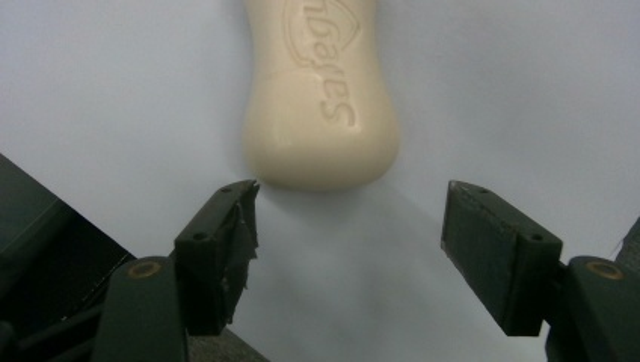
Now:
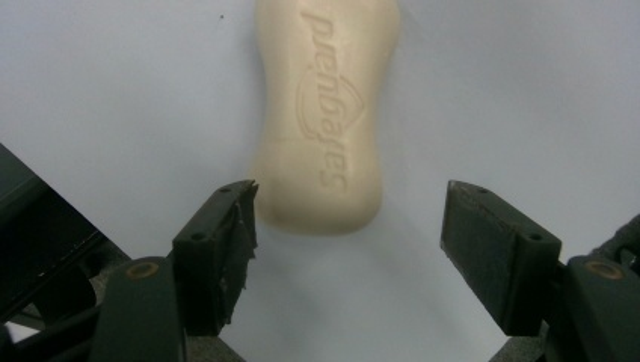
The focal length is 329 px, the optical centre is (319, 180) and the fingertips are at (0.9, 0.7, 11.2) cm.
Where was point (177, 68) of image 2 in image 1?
[162, 41]
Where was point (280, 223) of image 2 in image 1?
[279, 180]
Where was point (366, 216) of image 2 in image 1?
[382, 158]
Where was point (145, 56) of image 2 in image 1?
[130, 35]
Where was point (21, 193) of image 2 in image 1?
[48, 218]
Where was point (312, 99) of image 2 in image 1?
[300, 23]
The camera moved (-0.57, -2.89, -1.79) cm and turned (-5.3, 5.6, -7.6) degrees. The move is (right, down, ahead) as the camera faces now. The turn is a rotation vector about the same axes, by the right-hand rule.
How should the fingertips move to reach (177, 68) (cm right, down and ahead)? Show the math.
In image 1: (162, 41)
Lens distortion: small
With the camera's turn undone = (162, 41) rotated by (5.3, -5.6, 7.6) degrees = (136, -29)
Disparity in y = -29 − 68 = -97 px
Pixels from centre = -29 − 180 = -209 px
Depth = (focal length × move down − pixels from centre × move ahead) ÷ disparity = (329 × (-2.89) − (-209) × (-1.79)) ÷ (-97) = (-950.81 − 374.11) ÷ (-97) = -1324.92 ÷ (-97) = 13.7 cm
Right of the camera = (x − centre x) × depth ÷ focal length = (177 − 319) × 13.7 ÷ 329 = -5.9 cm
Down from the camera = (y − centre y) × depth ÷ focal length = (68 − 180) × 13.7 ÷ 329 = -4.7 cm
Offset = (right, down, depth) − fingertips = (-5.9, -4.7, 13.7) − (0.9, 0.7, 11.2) = (-6.8, -5.4, 2.5) cm
Between the fingers? no
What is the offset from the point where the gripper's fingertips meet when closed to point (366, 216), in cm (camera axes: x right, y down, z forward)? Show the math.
In image 1: (382, 158)
Lens distortion: small
With the camera's turn undone = (382, 158) rotated by (5.3, -5.6, 7.6) degrees = (354, 134)
Disparity in y = 134 − 216 = -82 px
Pixels from centre = 134 − 180 = -46 px
Depth = (focal length × move down − pixels from centre × move ahead) ÷ disparity = (329 × (-2.89) − (-46) × (-1.79)) ÷ (-82) = (-950.81 − 82.34) ÷ (-82) = -1033.15 ÷ (-82) = 12.6 cm
Right of the camera = (x − centre x) × depth ÷ focal length = (366 − 319) × 12.6 ÷ 329 = 1.8 cm
Down from the camera = (y − centre y) × depth ÷ focal length = (216 − 180) × 12.6 ÷ 329 = 1.4 cm
Offset = (right, down, depth) − fingertips = (1.8, 1.4, 12.6) − (0.9, 0.7, 11.2) = (0.9, 0.7, 1.4) cm
Between the fingers? maybe
